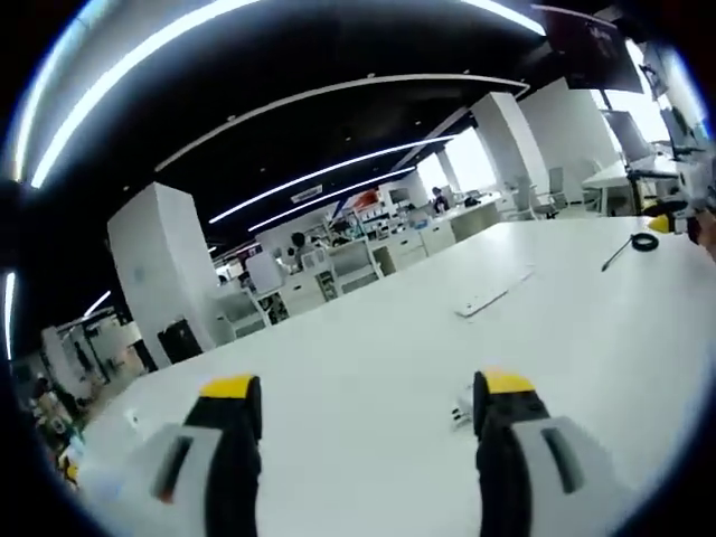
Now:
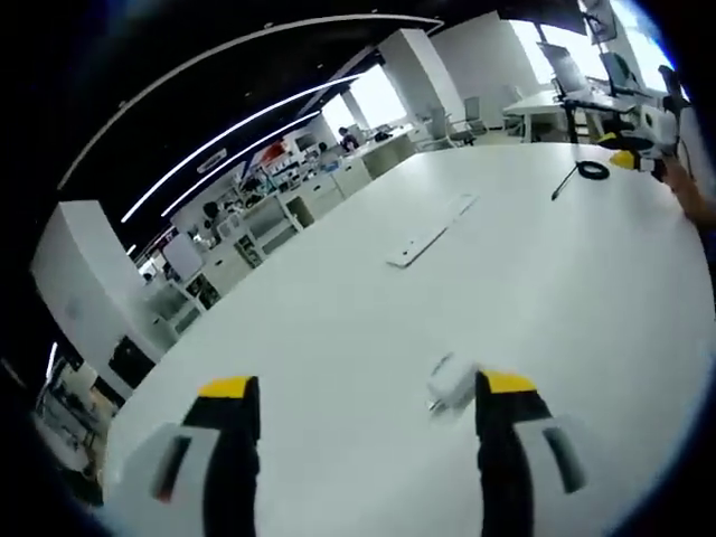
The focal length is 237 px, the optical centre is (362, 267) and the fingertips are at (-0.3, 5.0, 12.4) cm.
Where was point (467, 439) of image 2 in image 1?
[471, 443]
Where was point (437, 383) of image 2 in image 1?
[466, 397]
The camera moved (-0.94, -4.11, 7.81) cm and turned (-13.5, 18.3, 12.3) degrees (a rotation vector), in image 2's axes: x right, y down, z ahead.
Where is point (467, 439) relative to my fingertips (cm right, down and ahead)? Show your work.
Same point in image 1: (471, 443)
Lens distortion: large, but it mostly cancels out here
Without the rotation = (471, 443) rotated by (13.5, -18.3, -12.3) degrees = (404, 343)
Parallax in y = 343 - 439 = -96 px
Pixels from centre = 343 - 267 = 76 px
Depth = (focal length * move down - pixels from centre * move ahead) / parallax = (237 * (-4.11) - 76 * 7.81) / (-96) = (-974.07 - 593.56) / (-96) = -1567.63 / (-96) = 16.3 cm
Right of the camera: about 9.8 cm
Down from the camera: about 16.2 cm
Offset = (right, down, depth) - fingertips = (9.8, 16.2, 16.3) - (-0.3, 5.0, 12.4) = (10.1, 11.2, 3.9) cm
Between the fingers? no
